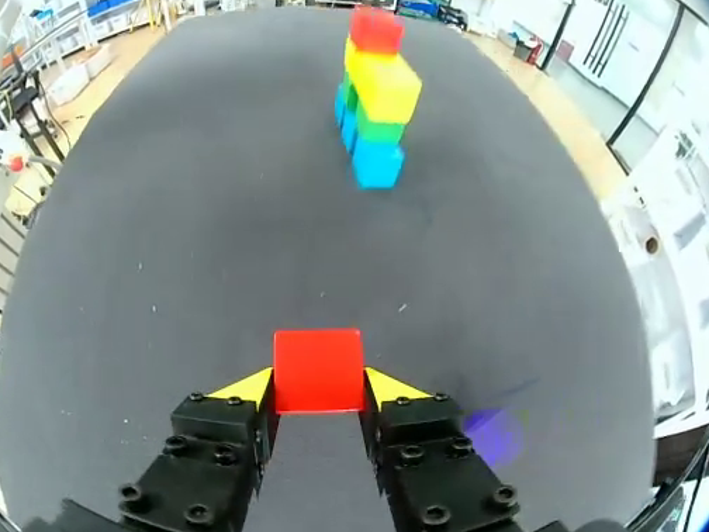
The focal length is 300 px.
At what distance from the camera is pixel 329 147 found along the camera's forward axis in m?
0.248

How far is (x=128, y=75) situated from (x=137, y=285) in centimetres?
39.6

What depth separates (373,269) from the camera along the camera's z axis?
0.199 m

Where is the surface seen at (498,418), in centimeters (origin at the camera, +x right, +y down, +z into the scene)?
(8.1, 8.4, 13.5)

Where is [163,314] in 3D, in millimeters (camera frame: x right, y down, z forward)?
(-121, 32, 161)

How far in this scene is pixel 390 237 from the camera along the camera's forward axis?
0.213 meters

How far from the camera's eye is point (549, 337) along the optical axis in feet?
0.645

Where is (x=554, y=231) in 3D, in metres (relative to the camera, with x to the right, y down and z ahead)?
(0.203, -0.034, 0.250)

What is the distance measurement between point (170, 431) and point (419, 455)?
0.149 m

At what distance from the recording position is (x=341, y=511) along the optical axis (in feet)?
0.416

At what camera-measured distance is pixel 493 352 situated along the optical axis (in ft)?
0.606

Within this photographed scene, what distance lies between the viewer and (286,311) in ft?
0.579

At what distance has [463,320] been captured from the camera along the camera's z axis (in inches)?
7.56

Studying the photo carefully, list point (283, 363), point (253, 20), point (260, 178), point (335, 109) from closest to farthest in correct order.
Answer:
point (283, 363) → point (260, 178) → point (335, 109) → point (253, 20)

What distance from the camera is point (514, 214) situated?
248 mm

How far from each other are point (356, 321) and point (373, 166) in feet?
0.378

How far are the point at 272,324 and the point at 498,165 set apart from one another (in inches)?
10.66

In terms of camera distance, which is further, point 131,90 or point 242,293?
point 131,90

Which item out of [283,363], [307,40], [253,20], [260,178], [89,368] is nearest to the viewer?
[283,363]

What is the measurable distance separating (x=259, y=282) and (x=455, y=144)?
0.237m

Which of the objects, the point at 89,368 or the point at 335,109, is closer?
the point at 89,368

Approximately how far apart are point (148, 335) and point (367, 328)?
141 millimetres

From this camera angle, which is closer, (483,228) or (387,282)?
(387,282)
